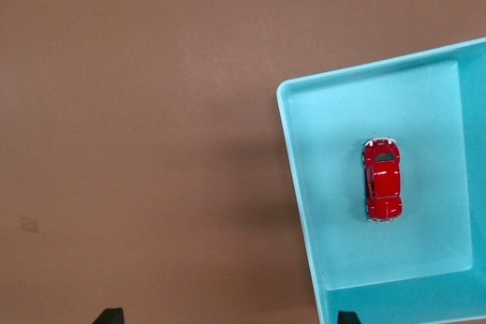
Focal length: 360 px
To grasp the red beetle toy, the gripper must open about 44 millimeters.
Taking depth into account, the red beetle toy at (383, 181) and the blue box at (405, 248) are 122 millimeters apart.
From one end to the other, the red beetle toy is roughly 108 millimeters.
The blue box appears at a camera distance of 520 millimeters.
